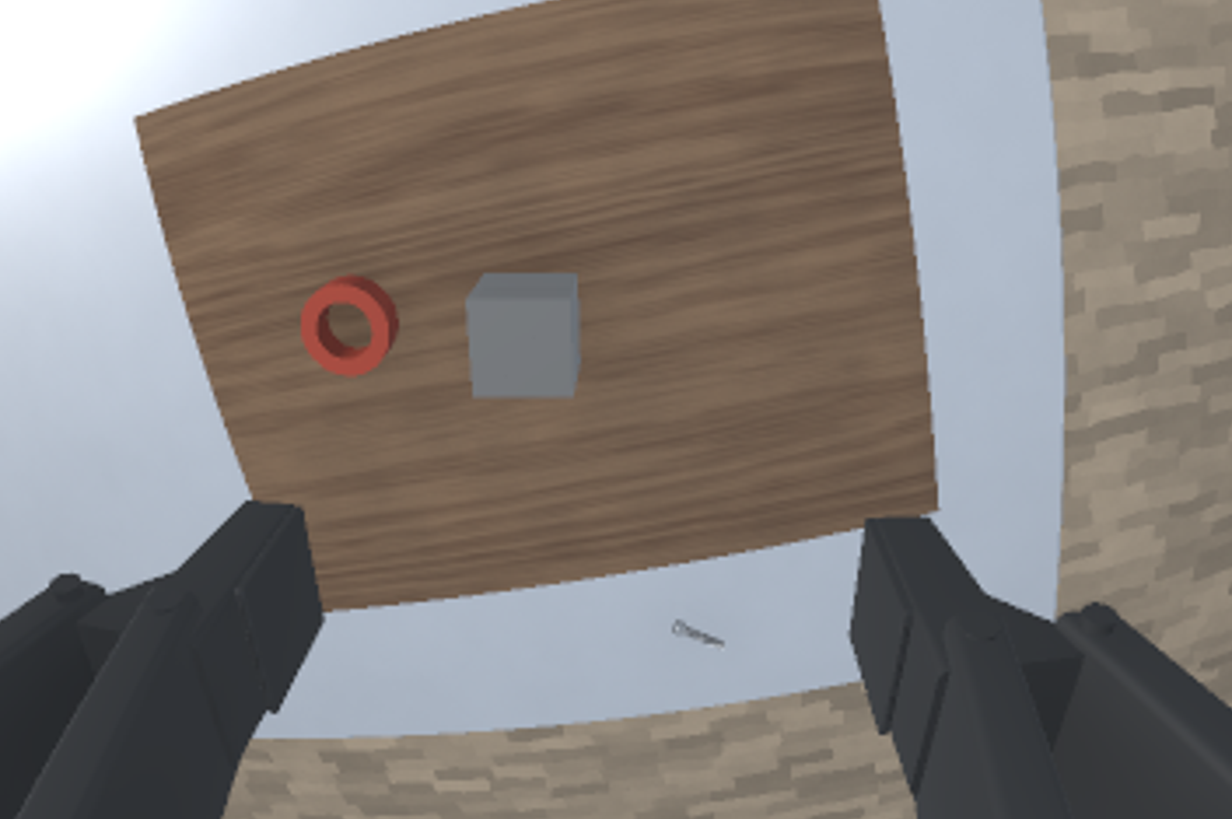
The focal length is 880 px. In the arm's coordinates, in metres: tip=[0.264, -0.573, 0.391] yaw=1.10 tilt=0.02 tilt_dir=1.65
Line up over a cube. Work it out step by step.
Cube: pixel (523, 337)
Spot straight below the gripper: (626, 191)
Offset right in the image: about -0.048 m
Offset up in the image: about -0.062 m
Image right, in the arm's axes = (cos(yaw), sin(yaw)) = (cos(1.10), sin(1.10)) = (0.454, 0.891)
Image up, in the arm's axes = (-sin(yaw), cos(yaw)) = (-0.891, 0.454)
Move = offset right * image right + offset up * image up = -0.048 * (0.454, 0.891) + (-0.062) * (-0.891, 0.454) = (0.033, -0.071) m
Goal = tip + move = (0.264, -0.573) + (0.033, -0.071) = (0.297, -0.644) m
Length of the move = sqrt(0.033^2 + (-0.071)^2) = 0.078 m
Already lined up (within 0.02 m)? 0.078 >= 0.02, so no
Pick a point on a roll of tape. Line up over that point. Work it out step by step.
Roll of tape: pixel (323, 337)
Spot straight below the gripper: (626, 191)
Offset right in the image: about -0.165 m
Offset up in the image: about -0.076 m
Image right, in the arm's axes = (cos(yaw), sin(yaw)) = (cos(1.10), sin(1.10)) = (0.454, 0.891)
Image up, in the arm's axes = (-sin(yaw), cos(yaw)) = (-0.891, 0.454)
Move = offset right * image right + offset up * image up = -0.165 * (0.454, 0.891) + (-0.076) * (-0.891, 0.454) = (-0.007, -0.182) m
Goal = tip + move = (0.264, -0.573) + (-0.007, -0.182) = (0.257, -0.755) m
Length of the move = sqrt((-0.007)^2 + (-0.182)^2) = 0.182 m
Already lined up (within 0.02 m)? 0.182 >= 0.02, so no
